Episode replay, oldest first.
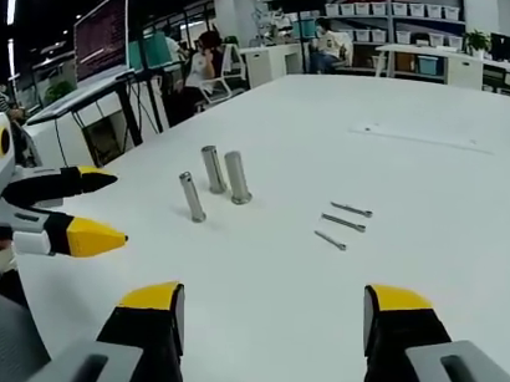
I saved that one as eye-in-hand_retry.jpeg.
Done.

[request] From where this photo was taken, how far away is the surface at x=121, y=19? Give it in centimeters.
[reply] 51.6 cm
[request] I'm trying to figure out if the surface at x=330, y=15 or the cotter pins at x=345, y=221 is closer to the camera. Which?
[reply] The cotter pins at x=345, y=221
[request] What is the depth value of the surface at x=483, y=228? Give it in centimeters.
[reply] 21.0 cm
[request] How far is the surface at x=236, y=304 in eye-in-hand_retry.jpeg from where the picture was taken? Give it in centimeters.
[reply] 21.0 cm
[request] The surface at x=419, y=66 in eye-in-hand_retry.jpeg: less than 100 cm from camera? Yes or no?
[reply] No
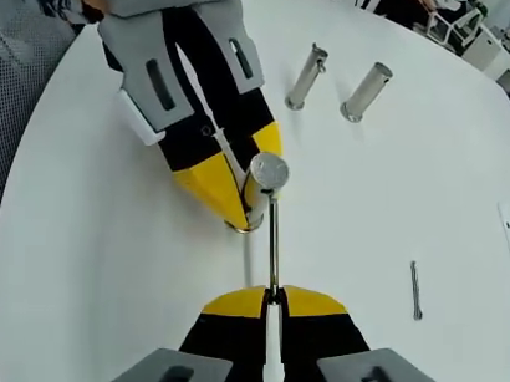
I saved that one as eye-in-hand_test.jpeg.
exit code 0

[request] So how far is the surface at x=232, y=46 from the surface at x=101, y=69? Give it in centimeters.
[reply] 15.5 cm
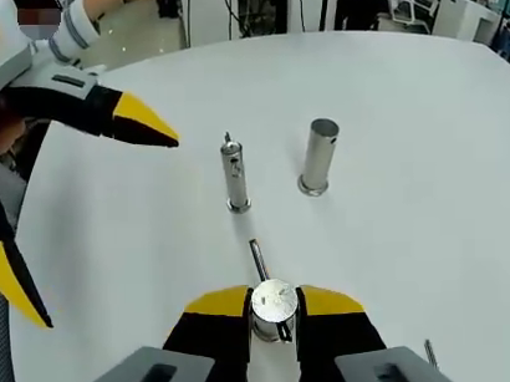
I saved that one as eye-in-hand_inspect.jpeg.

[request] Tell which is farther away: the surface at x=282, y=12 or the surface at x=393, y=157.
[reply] The surface at x=282, y=12
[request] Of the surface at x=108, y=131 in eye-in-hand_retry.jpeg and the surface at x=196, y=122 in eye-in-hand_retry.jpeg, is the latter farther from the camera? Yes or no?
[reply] No
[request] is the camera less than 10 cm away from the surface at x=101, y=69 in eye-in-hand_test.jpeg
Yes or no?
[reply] No
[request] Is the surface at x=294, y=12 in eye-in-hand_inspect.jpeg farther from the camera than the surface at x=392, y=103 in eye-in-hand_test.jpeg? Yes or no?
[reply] Yes
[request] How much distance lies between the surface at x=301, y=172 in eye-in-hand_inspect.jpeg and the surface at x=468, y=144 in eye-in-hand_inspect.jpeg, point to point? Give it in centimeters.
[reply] 22.9 cm
